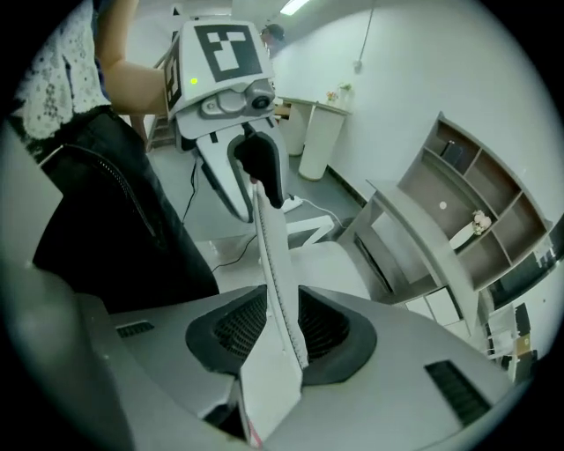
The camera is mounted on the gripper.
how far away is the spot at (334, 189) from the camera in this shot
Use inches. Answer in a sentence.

From the lens, the spot at (334, 189) is about 52.7 in away.

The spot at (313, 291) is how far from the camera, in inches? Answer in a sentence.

The spot at (313, 291) lies at roughly 3.8 in from the camera.

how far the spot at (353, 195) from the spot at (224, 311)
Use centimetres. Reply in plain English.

Straight-line distance, the spot at (353, 195) to the spot at (224, 311): 147.7 cm.

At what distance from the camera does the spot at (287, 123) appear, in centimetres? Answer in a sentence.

The camera sees the spot at (287, 123) at a depth of 140.7 cm.

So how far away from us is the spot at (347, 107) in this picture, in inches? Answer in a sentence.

From where the picture was taken, the spot at (347, 107) is about 41.5 in away.

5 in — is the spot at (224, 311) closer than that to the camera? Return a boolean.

true

